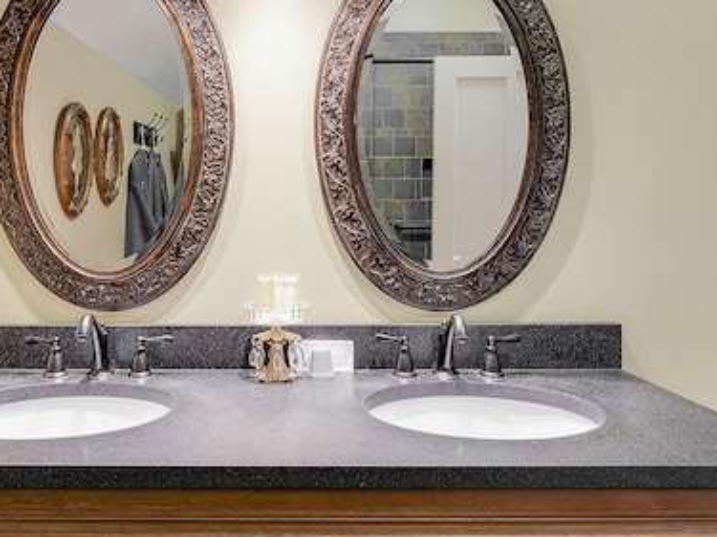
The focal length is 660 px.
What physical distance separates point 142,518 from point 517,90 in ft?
4.12

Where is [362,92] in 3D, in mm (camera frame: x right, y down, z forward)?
(7, -429, 1599)

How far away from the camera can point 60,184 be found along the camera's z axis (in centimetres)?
155

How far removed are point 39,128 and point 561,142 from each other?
1275 mm

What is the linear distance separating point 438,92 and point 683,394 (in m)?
0.94

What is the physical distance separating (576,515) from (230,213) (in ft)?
3.18

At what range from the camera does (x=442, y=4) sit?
1.61m

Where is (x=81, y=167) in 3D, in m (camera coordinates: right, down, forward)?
(-0.68, -0.25, 1.55)

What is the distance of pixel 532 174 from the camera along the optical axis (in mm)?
1654

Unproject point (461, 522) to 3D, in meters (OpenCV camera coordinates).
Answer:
(0.15, 0.38, 1.07)

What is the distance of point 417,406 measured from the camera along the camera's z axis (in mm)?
1533

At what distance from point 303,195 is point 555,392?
2.34 ft

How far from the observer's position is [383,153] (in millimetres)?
1612

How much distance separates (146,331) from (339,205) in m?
0.56

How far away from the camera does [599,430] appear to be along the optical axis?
1242 millimetres

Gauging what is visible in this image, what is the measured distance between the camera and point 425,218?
64.5 inches

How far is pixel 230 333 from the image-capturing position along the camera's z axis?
158cm

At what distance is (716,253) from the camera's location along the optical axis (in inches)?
67.6
